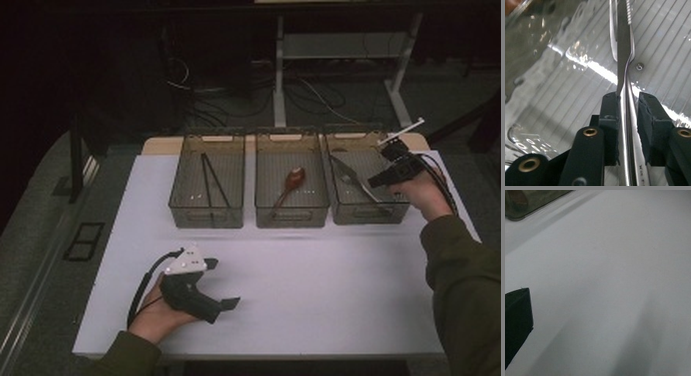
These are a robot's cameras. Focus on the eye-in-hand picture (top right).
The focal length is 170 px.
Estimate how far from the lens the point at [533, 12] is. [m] 0.199
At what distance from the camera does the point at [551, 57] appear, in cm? 18.2
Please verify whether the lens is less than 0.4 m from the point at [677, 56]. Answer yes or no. Yes
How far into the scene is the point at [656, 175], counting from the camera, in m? 0.130
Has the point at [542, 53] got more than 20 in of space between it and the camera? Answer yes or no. No
